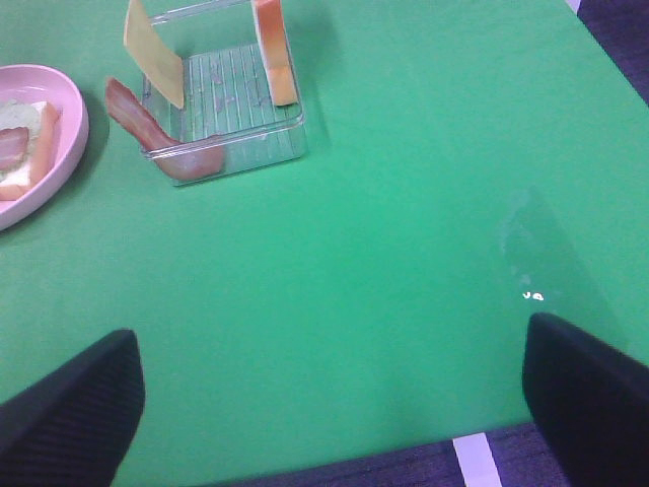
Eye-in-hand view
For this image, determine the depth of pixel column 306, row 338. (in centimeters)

Around 34.3 cm

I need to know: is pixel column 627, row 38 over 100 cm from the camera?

Yes

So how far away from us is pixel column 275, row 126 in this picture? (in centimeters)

Around 39.0 cm

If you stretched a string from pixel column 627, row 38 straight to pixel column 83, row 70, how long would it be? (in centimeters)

Around 147.4 cm

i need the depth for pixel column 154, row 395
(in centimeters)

Around 33.6 cm

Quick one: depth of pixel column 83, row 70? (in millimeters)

Around 537 mm

